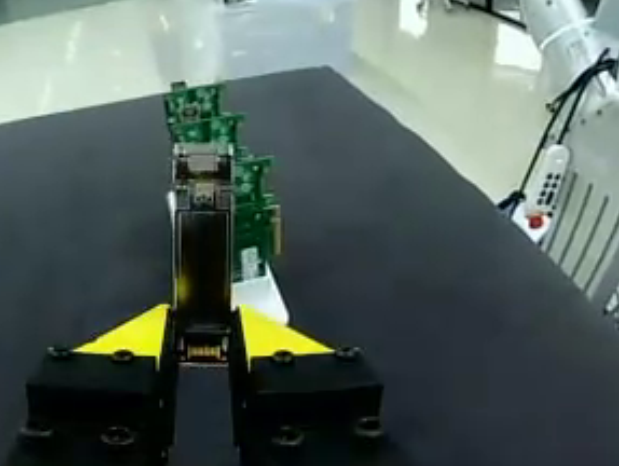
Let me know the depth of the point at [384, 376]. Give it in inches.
13.9 inches

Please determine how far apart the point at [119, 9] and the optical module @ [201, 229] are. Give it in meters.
5.218 meters

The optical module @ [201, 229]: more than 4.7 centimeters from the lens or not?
yes

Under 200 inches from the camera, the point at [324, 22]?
yes

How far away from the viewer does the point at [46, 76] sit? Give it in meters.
2.887 meters

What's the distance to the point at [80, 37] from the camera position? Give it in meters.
3.583 meters

